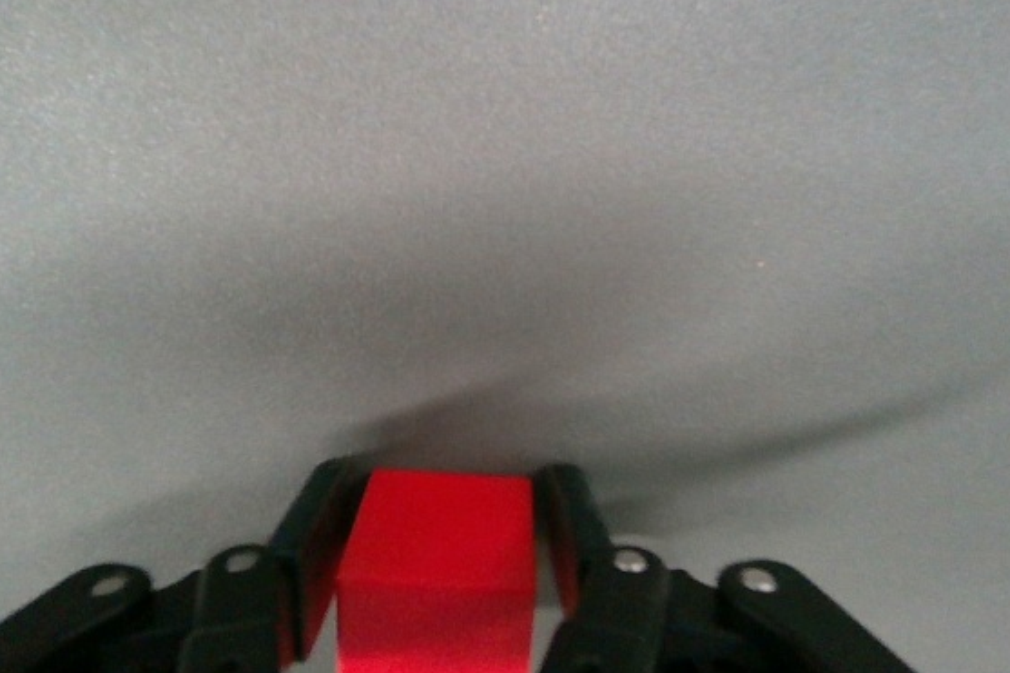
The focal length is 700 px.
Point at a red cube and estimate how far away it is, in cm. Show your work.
Location: (437, 575)
Edge pixels: (332, 582), (537, 582)
Size in pixels = 537 - 332 = 205 px
Actual size: about 3.5 cm
Distance from the camera = focal length * actual size / size in pixels = 700 * 3.5 / 205 = 12.0 cm
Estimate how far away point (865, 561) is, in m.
0.151
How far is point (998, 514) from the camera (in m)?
0.147
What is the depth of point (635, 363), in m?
0.141
